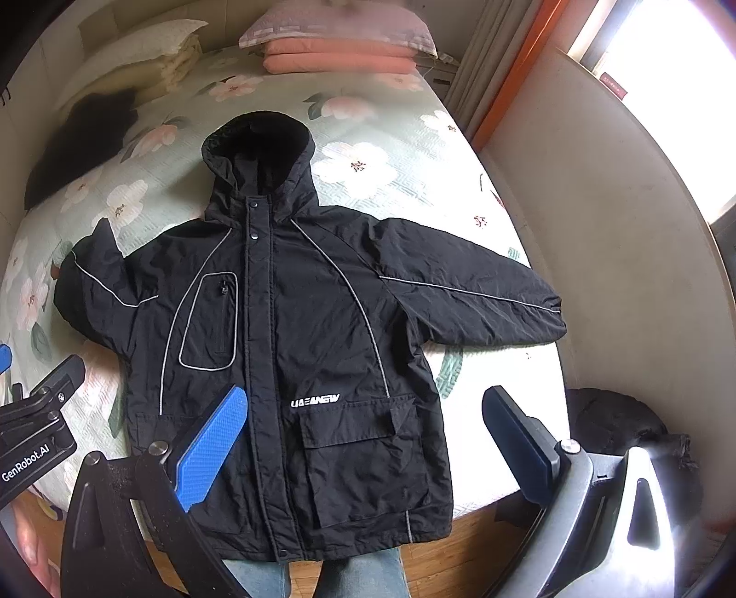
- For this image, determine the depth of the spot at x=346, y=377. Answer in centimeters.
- That's 42.1 cm.
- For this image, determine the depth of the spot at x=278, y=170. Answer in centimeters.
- That's 52.9 cm.
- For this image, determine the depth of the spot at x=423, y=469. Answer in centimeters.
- That's 39.0 cm.
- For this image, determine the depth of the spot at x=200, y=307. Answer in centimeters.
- That's 43.1 cm.
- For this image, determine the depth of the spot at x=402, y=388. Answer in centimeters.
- That's 43.4 cm.
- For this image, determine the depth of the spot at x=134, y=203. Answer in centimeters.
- That's 50.3 cm.
